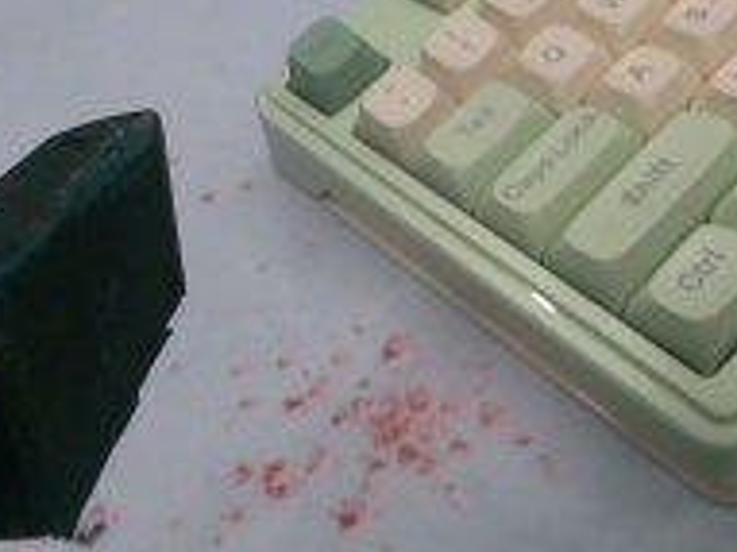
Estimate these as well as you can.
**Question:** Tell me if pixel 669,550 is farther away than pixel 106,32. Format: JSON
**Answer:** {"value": false}

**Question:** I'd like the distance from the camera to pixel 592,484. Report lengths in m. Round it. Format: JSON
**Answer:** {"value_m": 0.15}

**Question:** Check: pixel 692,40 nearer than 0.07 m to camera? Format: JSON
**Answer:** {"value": false}

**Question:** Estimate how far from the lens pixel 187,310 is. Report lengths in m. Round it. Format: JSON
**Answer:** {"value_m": 0.22}

